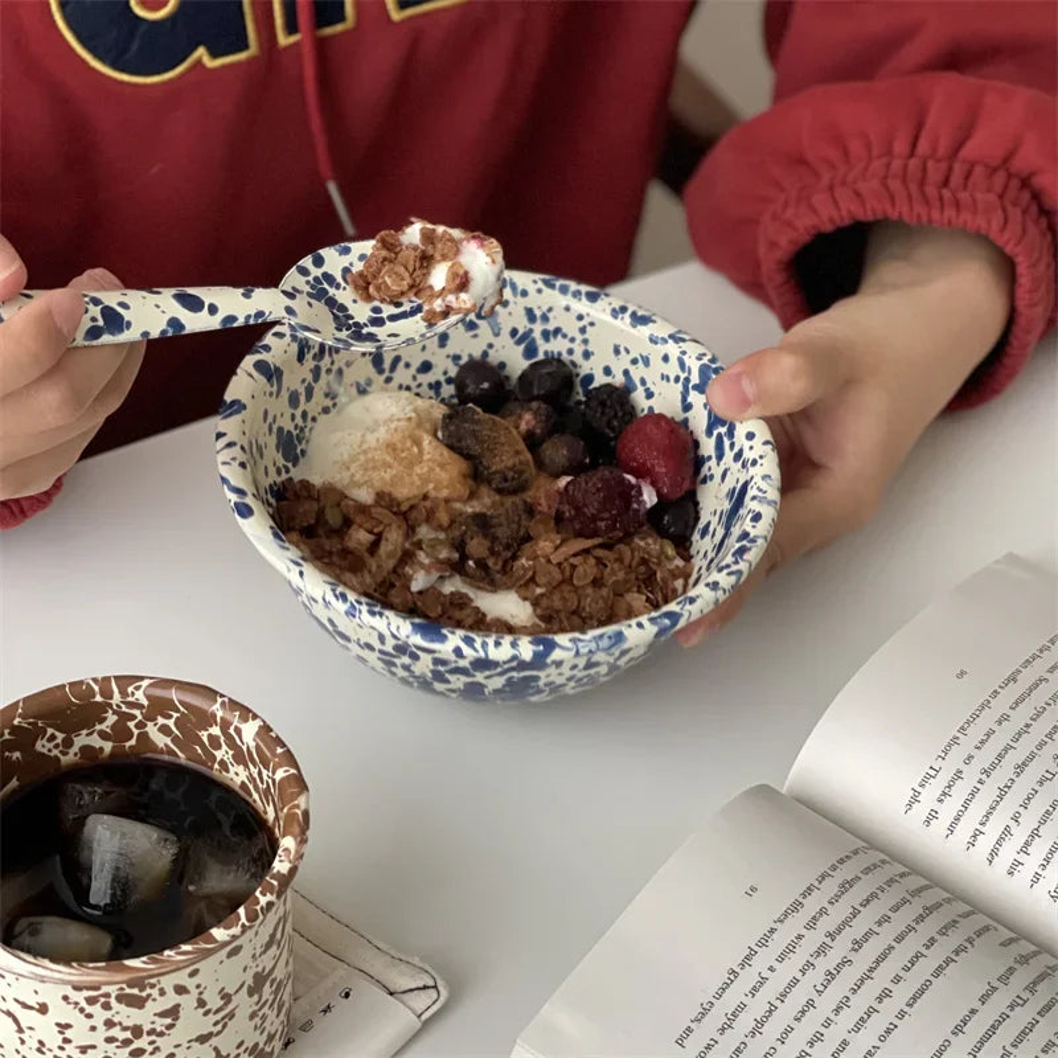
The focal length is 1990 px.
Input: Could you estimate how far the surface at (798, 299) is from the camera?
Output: 70.5 cm.
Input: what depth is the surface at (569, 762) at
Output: 56.3 cm.
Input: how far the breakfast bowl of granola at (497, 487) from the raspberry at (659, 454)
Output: 4.9 cm.
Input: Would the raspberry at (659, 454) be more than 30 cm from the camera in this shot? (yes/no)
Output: Yes.
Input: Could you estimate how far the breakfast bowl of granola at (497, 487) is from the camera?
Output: 59.8 cm.
